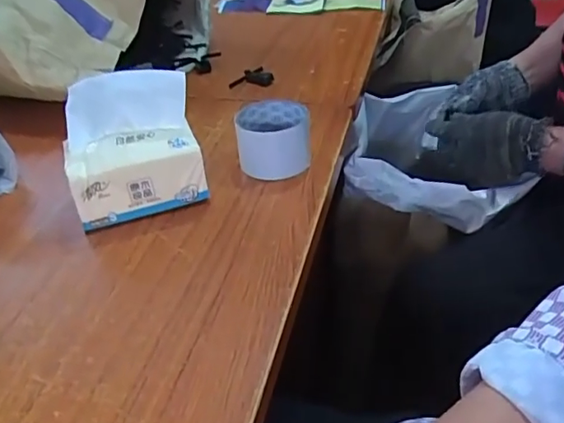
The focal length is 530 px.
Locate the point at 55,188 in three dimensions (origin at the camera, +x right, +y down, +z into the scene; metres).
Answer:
(-0.257, -0.027, 0.597)

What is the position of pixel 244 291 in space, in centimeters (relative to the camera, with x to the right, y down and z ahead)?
(-3.3, 7.0, 45.8)

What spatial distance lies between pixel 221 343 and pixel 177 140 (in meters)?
0.22

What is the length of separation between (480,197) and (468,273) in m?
0.10

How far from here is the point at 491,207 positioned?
68.3cm

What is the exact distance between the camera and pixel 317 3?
1.10 meters

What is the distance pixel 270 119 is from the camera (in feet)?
2.07

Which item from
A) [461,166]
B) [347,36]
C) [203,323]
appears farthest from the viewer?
[347,36]

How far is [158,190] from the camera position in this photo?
1.759 feet

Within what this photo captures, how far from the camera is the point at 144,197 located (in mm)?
535

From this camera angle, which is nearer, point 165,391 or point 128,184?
point 165,391

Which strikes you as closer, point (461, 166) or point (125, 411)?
point (125, 411)

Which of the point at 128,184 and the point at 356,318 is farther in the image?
the point at 356,318

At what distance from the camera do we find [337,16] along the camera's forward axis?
1046mm

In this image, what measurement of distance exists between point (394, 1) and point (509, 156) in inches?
22.23

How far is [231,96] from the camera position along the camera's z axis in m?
0.78

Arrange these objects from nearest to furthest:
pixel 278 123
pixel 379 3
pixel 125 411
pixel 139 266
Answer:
pixel 125 411, pixel 139 266, pixel 278 123, pixel 379 3

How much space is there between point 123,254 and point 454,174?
1.476ft

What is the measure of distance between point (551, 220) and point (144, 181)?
1.579 feet

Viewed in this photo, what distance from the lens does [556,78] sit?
780 millimetres

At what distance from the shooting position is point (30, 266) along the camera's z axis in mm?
505

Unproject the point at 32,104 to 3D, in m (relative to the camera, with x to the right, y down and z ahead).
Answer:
(-0.366, -0.156, 0.771)

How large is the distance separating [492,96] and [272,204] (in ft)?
1.32
